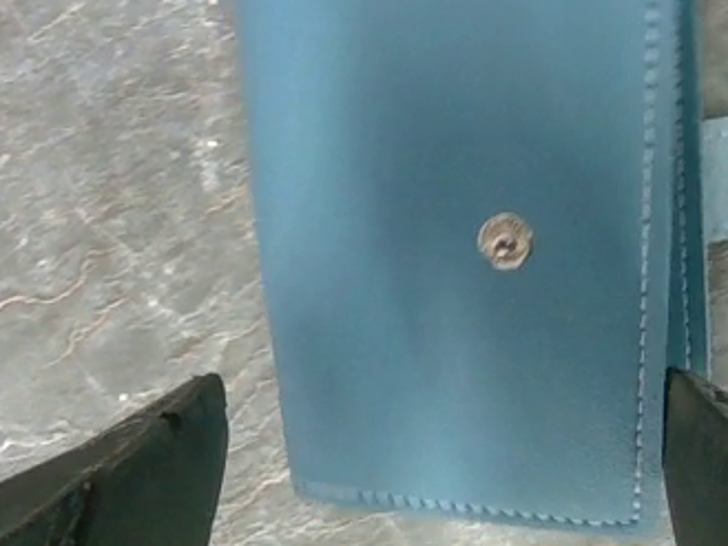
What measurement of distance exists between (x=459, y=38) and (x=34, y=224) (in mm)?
104

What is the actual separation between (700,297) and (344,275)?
0.063 m

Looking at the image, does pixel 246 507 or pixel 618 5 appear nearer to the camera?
pixel 618 5

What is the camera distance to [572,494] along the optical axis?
15.0 cm

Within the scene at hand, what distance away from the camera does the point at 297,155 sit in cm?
15.1

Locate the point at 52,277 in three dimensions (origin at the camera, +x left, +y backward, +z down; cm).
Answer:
(6.6, -19.3, 0.1)

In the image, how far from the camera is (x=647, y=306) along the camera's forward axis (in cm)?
13.6

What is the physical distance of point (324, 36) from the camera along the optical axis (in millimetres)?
144

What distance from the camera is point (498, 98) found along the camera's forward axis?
136 mm

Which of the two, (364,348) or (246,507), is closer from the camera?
(364,348)

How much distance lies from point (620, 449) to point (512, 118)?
0.195 ft

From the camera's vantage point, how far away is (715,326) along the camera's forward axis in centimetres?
15.4

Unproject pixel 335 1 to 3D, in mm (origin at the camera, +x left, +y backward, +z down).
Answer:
(4, -142, -44)

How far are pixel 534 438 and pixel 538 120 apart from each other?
2.18 inches

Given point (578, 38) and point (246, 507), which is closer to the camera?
point (578, 38)

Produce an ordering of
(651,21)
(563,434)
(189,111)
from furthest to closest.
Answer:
1. (189,111)
2. (563,434)
3. (651,21)

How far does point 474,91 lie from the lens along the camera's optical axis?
0.449ft

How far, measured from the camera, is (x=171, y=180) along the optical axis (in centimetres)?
17.9

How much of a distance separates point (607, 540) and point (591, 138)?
0.280 ft

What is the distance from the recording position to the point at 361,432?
0.529ft

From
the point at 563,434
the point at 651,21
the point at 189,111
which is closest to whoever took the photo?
the point at 651,21

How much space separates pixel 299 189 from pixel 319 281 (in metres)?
0.017

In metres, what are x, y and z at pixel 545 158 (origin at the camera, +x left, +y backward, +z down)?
(-0.029, -0.135, -0.018)
